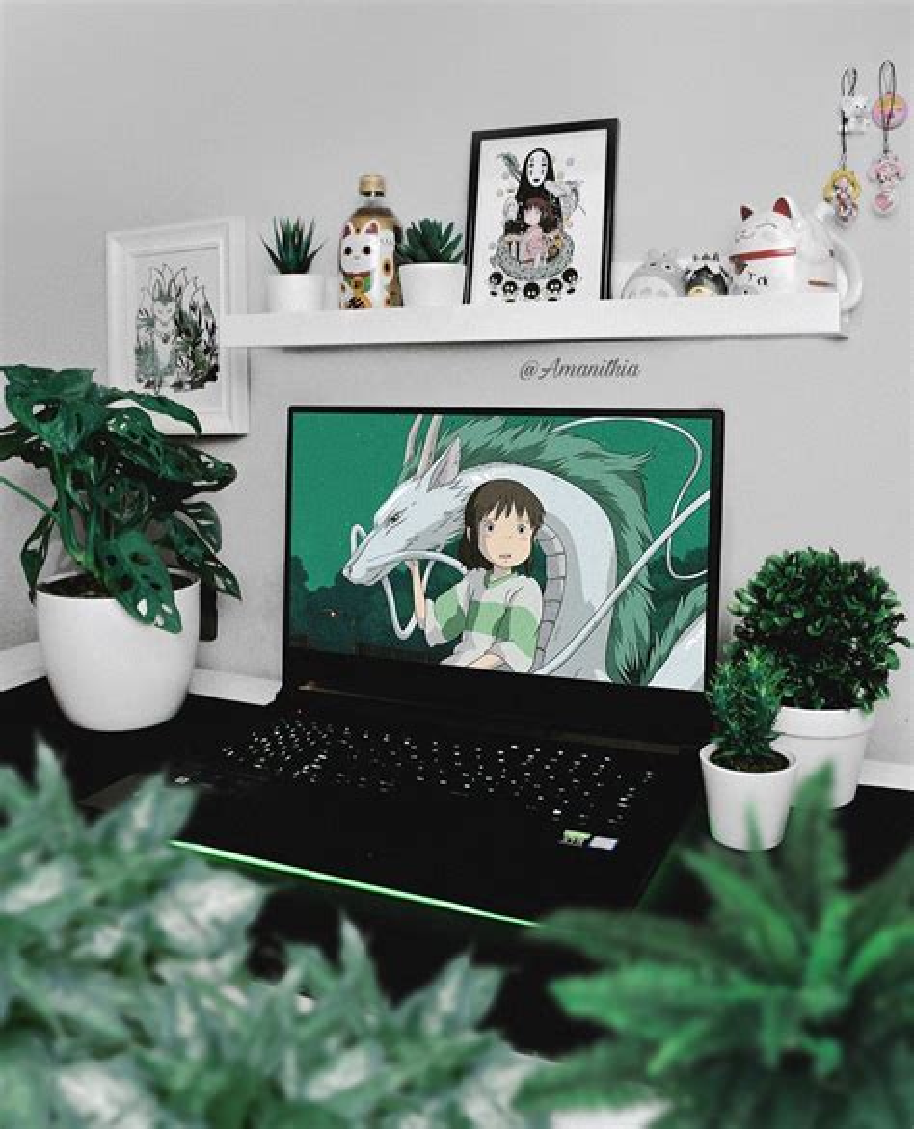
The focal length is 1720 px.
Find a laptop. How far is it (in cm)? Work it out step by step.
Position in the image: (481, 657)
Opposite edges: (342, 885), (635, 411)
Apparent size = √((635 - 342)² + (885 - 411)²) = 557 px
Actual size ≈ 45.0 cm
Distance = focal length · actual size / apparent size = 1720 · 45.0 / 557 = 139.0 cm
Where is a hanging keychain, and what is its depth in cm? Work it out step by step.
Position in the image: (843, 176)
Opposite edges: (843, 226), (847, 68)
Apparent size = √((847 - 843)² + (226 - 68)²) = 158 px
Actual size ≈ 12.2 cm
Distance = focal length · actual size / apparent size = 1720 · 12.2 / 158 = 132.8 cm
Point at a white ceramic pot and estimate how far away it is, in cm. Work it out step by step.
Position in the image: (116, 659)
Opposite edges: (41, 642), (189, 675)
Apparent size = √((189 - 41)² + (675 - 642)²) = 152 px
Actual size ≈ 12.8 cm
Distance = focal length · actual size / apparent size = 1720 · 12.8 / 152 = 144.8 cm
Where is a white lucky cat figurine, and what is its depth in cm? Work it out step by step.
Position in the image: (793, 255)
Opposite edges: (733, 237), (860, 276)
Apparent size = √((860 - 733)² + (276 - 237)²) = 133 px
Actual size ≈ 10.1 cm
Distance = focal length · actual size / apparent size = 1720 · 10.1 / 133 = 130.6 cm
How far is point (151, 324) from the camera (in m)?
1.65
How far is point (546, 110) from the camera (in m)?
1.44
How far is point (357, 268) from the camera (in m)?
1.46
